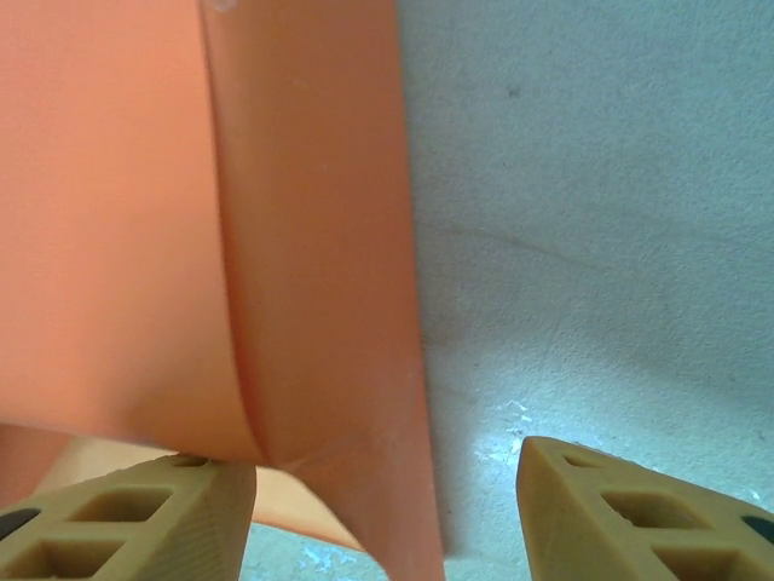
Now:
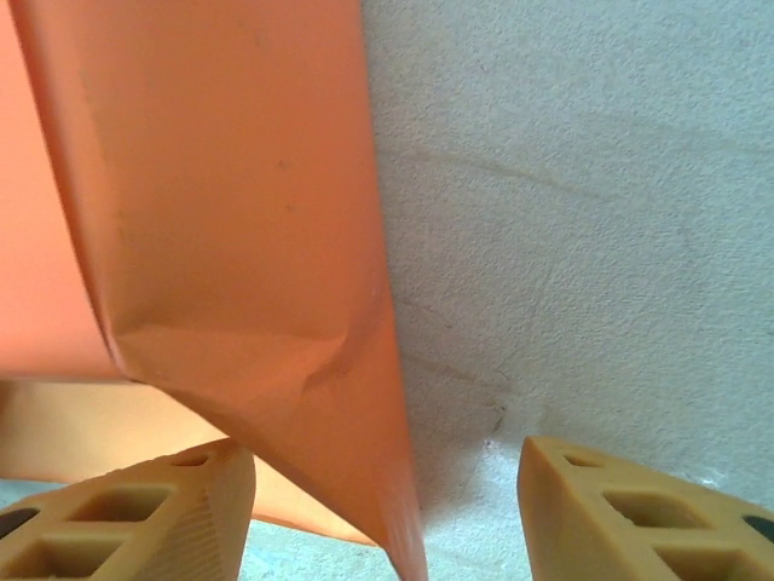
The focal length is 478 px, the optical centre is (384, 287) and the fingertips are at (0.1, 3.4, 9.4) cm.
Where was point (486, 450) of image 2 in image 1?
[505, 466]
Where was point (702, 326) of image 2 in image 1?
[679, 372]
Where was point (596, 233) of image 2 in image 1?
[594, 295]
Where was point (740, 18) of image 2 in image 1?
[703, 140]
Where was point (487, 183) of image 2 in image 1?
[508, 253]
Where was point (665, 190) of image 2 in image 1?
[648, 265]
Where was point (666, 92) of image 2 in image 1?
[648, 191]
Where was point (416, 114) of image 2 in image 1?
[452, 197]
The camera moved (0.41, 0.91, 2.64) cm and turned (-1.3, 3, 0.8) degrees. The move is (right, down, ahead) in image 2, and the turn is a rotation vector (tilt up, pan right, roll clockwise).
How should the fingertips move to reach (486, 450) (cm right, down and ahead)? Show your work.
Match in image 1: (505, 466)
Lens distortion: small
With the camera's turn undone = (505, 466) rotated by (1.3, -3, -0.8) degrees = (480, 450)
Parallax in x = 480 - 486 = -6 px, too small to triangulate
Estimated depth ~ 10.6 cm
Right of the camera = (x - centre x) * depth / focal length = (486 - 384) * 10.6 / 478 = 2.3 cm
Down from the camera = (y - centre y) * depth / focal length = (450 - 287) * 10.6 / 478 = 3.6 cm
Offset = (right, down, depth) - fingertips = (2.3, 3.6, 10.6) - (0.1, 3.4, 9.4) = (2.2, 0.2, 1.2) cm
Between the fingers? maybe
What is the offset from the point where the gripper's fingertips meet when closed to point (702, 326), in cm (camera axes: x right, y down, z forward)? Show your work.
Match in image 1: (679, 372)
Lens distortion: small
With the camera's turn undone = (679, 372) rotated by (1.3, -3, -0.8) degrees = (646, 355)
Parallax in x = 646 - 702 = -56 px
Pixels from centre = 646 - 384 = 262 px
Depth = (focal length * move right - pixels from centre * move ahead) / parallax = (478 * 0.41 - 262 * 2.64) / (-56) = (195.98 - 691.68) / (-56) = -495.7 / (-56) = 8.9 cm
Right of the camera = (x - centre x) * depth / focal length = (702 - 384) * 8.9 / 478 = 5.9 cm
Down from the camera = (y - centre y) * depth / focal length = (326 - 287) * 8.9 / 478 = 0.7 cm
Offset = (right, down, depth) - fingertips = (5.9, 0.7, 8.9) - (0.1, 3.4, 9.4) = (5.8, -2.7, -0.5) cm
Between the fingers? no
